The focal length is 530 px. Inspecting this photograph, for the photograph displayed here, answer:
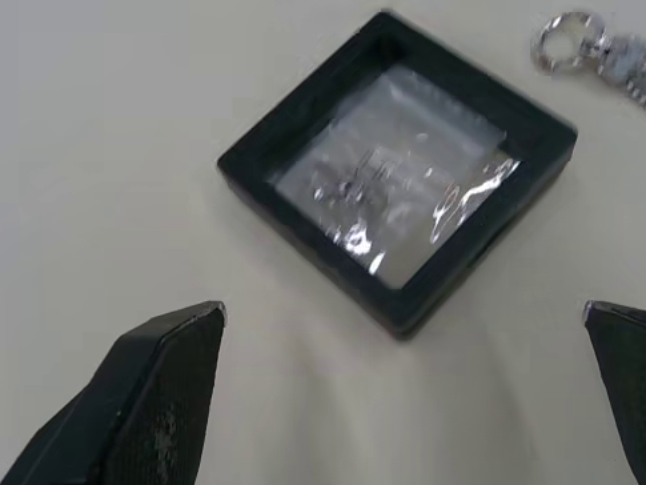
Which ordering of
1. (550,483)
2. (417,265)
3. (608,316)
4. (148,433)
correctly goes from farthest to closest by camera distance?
(417,265) → (550,483) → (608,316) → (148,433)

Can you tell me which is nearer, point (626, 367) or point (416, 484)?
point (626, 367)

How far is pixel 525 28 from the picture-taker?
16.8cm

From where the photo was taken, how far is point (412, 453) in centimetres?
12.6

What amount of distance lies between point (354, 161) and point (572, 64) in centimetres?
7.5

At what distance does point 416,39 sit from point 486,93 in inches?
1.07

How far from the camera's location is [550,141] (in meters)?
0.13

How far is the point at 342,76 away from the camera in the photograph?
156 millimetres

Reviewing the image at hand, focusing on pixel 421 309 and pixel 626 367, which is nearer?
pixel 626 367

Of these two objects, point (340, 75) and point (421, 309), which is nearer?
point (421, 309)

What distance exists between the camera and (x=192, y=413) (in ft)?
0.27

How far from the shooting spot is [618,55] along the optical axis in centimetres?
15.7

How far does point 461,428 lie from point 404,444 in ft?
0.05

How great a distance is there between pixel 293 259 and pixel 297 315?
17mm

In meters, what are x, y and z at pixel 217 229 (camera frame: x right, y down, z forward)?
(-0.032, -0.004, 0.162)

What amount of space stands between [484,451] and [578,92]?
109mm

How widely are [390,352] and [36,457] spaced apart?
9.3 cm

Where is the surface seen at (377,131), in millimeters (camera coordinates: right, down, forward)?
(17, -33, 159)

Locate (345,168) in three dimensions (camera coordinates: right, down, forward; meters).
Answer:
(0.007, -0.022, 0.156)

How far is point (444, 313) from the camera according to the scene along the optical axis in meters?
0.14

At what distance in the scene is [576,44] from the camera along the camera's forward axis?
16.2 centimetres

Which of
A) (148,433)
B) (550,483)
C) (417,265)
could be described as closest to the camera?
(148,433)

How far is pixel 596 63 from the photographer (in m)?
0.16
